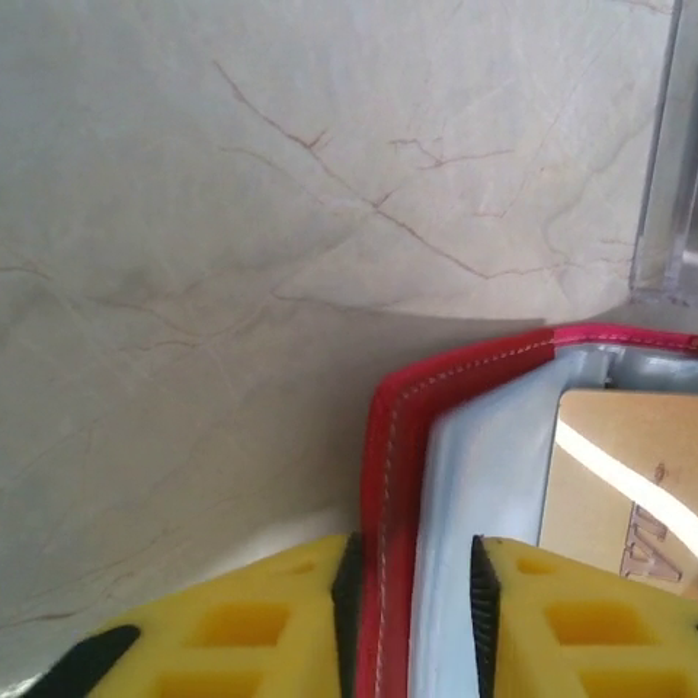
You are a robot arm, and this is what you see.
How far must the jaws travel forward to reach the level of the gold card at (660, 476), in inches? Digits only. 1.6
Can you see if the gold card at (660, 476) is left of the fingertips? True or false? False
